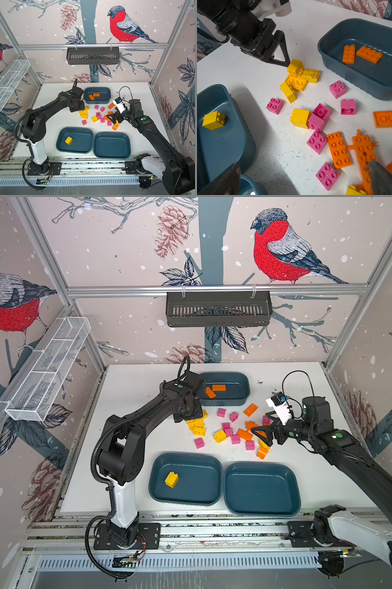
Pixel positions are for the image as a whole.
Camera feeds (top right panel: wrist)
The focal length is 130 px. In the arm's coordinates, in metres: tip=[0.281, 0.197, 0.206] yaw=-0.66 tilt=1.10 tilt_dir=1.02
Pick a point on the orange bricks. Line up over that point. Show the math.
Orange bricks: pixel (339, 150)
Spot straight below the gripper: (324, 183)
Offset right in the picture ≈ 0.034 m
Offset up in the picture ≈ 0.051 m
Picture right, in the arm's axes = (cos(yaw), sin(yaw)) = (cos(-0.66), sin(-0.66)) = (0.790, -0.613)
Picture up, in the arm's axes = (-sin(yaw), cos(yaw)) = (0.613, 0.790)
Move = offset right * picture right + offset up * picture up = 0.034 * (0.790, -0.613) + 0.051 * (0.613, 0.790) = (0.058, 0.019) m
Target = tip + move = (0.281, 0.197) + (0.058, 0.019) = (0.339, 0.216) m
Length of the move = sqrt(0.058^2 + 0.019^2) = 0.061 m
Lined up to begin with (within 0.02 m)? 0.061 >= 0.02, so no
